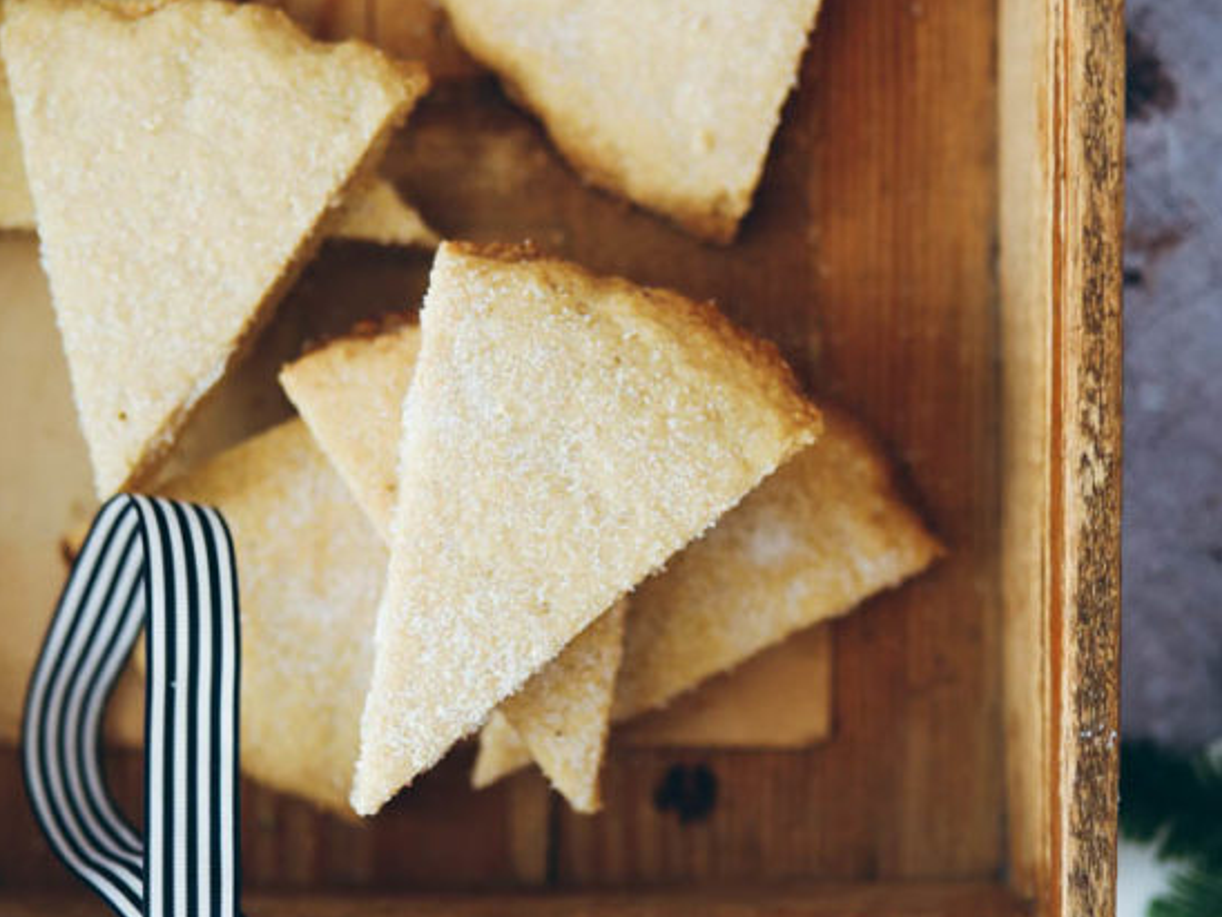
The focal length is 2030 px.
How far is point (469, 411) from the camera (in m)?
0.339
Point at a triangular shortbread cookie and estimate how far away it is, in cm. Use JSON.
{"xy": [549, 483], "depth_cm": 34.0}
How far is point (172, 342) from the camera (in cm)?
36.3
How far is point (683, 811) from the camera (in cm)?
38.7
